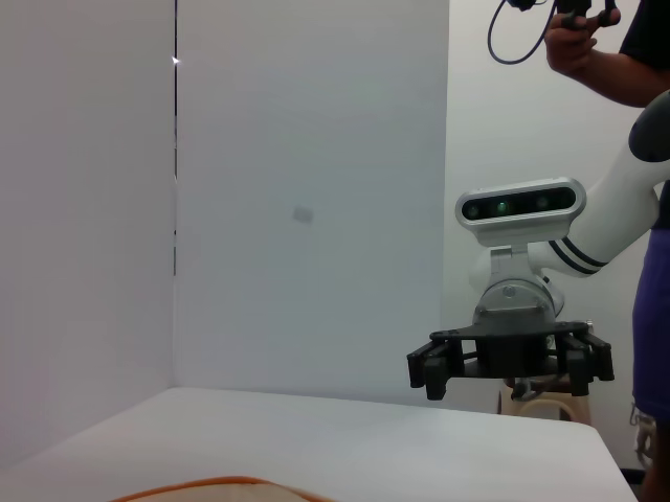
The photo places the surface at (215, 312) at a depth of 0.943 m.
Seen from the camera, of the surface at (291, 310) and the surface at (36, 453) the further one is the surface at (291, 310).
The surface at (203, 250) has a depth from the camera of 0.939 m.
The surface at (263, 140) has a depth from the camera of 0.907 m.
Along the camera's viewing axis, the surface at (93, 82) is 0.741 m out.
